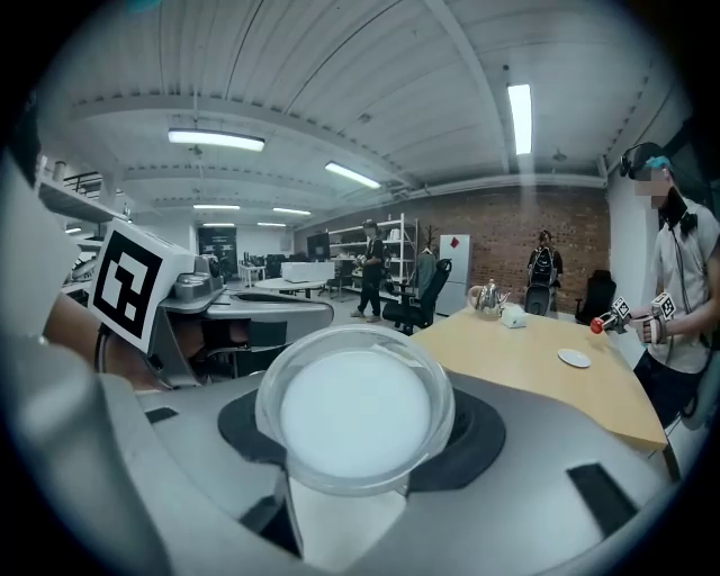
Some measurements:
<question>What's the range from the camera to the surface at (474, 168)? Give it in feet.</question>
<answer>8.1 feet</answer>
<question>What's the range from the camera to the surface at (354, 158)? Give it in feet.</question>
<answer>7.8 feet</answer>
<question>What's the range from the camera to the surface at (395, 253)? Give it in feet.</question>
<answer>13.1 feet</answer>
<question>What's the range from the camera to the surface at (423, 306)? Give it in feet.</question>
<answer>6.2 feet</answer>
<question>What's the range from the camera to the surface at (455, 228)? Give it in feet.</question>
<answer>10.2 feet</answer>
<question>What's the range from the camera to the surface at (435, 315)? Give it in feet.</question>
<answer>10.0 feet</answer>
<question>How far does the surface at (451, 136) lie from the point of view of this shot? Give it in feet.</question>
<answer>5.8 feet</answer>
